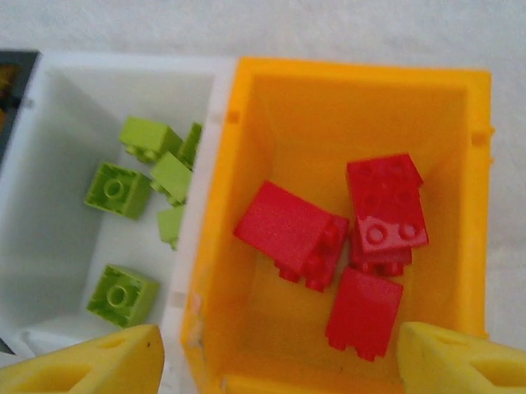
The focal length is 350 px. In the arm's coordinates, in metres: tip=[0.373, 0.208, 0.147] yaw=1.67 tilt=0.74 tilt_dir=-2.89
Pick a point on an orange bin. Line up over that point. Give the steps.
Orange bin: pixel (286, 386)
Going straight down, the gripper lands at: (307, 321)
Gap right in the image ≈ -0.008 m
Gap up in the image ≈ -0.029 m
Image right, in the arm's axes = (cos(yaw), sin(yaw)) = (cos(1.67), sin(1.67)) = (-0.099, 0.995)
Image up, in the arm's axes = (-sin(yaw), cos(yaw)) = (-0.995, -0.099)
Move = gap right * image right + gap up * image up = -0.008 * (-0.099, 0.995) + (-0.029) * (-0.995, -0.099) = (0.030, -0.005) m
Target = tip + move = (0.373, 0.208) + (0.030, -0.005) = (0.403, 0.203) m
Length of the move = sqrt(0.030^2 + (-0.005)^2) = 0.030 m
Lined up to begin with (within 0.02 m)? 0.030 >= 0.02, so no
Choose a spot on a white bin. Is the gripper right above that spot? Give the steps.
White bin: pixel (54, 290)
Going straight down, the gripper lands at: (307, 321)
Gap right in the image ≈ -0.160 m
Gap up in the image ≈ 0.019 m
Image right, in the arm's axes = (cos(yaw), sin(yaw)) = (cos(1.67), sin(1.67)) = (-0.099, 0.995)
Image up, in the arm's axes = (-sin(yaw), cos(yaw)) = (-0.995, -0.099)
Move = gap right * image right + gap up * image up = -0.160 * (-0.099, 0.995) + 0.019 * (-0.995, -0.099) = (-0.003, -0.161) m
Target = tip + move = (0.373, 0.208) + (-0.003, -0.161) = (0.370, 0.047) m
Length of the move = sqrt((-0.003)^2 + (-0.161)^2) = 0.161 m
Lined up (within 0.02 m)? 0.161 >= 0.02, so no
